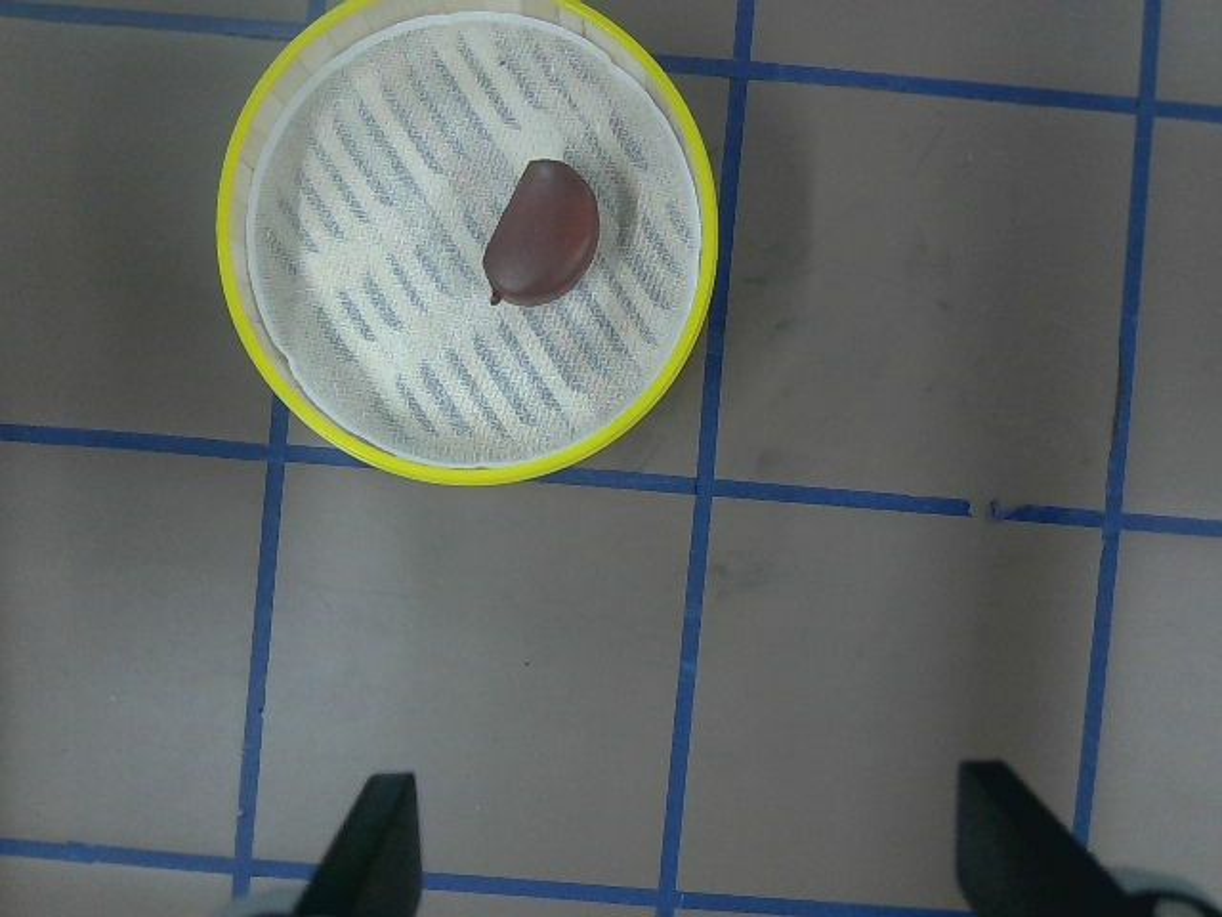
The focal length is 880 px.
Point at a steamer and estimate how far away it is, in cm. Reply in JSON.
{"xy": [251, 287], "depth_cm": 40.5}
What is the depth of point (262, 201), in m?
0.41
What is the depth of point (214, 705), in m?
0.51
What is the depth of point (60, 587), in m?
0.50
